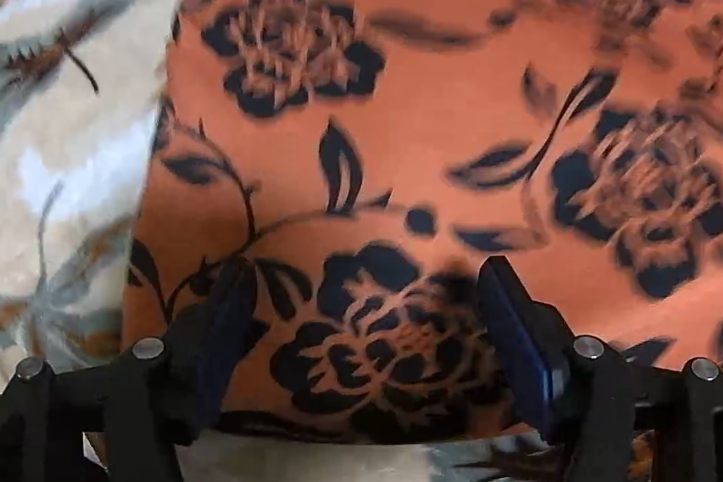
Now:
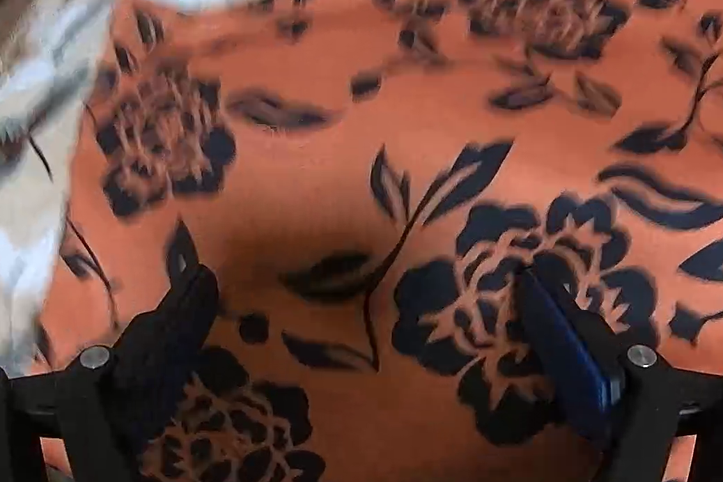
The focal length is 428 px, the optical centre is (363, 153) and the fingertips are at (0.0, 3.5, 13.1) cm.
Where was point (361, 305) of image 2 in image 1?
[521, 190]
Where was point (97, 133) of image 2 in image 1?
[204, 37]
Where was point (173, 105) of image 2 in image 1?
[297, 18]
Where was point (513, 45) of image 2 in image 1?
[590, 12]
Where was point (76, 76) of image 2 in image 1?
out of view
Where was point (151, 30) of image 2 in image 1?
out of view
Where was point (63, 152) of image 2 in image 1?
[137, 61]
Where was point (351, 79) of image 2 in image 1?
[491, 13]
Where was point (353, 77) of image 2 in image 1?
[492, 12]
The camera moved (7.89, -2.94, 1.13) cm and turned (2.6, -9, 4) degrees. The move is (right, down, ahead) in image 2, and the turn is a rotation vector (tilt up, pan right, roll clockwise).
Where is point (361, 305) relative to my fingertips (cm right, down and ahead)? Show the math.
Match in image 1: (521, 190)
Lens distortion: small
Without the rotation = (521, 190) rotated by (-2.6, 9, -4) degrees = (607, 199)
Shift in x = 607 - 361 = 246 px
Pixels from centre = 607 - 363 = 244 px
Depth = (focal length * move right - pixels from centre * move ahead) / shift = (428 * 7.89 - 244 * 1.13) / 246 = (3376.92 - 275.72) / 246 = 3101.2 / 246 = 12.6 cm
Right of the camera: about -0.1 cm
Down from the camera: about 4.7 cm
From the fingertips = (right, down, depth) - fingertips = (-0.1, 4.7, 12.6) - (0.0, 3.5, 13.1) = (-0.1, 1.2, -0.5) cm
If I closed now, would that point be between the fingertips? maybe
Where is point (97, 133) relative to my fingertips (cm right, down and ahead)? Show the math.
Match in image 1: (204, 37)
Lens distortion: too large to triangulate
Depth by eye: about 17.3 cm
Right of the camera: about -12.5 cm
Down from the camera: about -1.0 cm
From the fingertips = (right, down, depth) - fingertips = (-12.5, -1.0, 17.3) - (0.0, 3.5, 13.1) = (-12.5, -4.5, 4.2) cm
If I closed now, would that point be between the fingertips? no
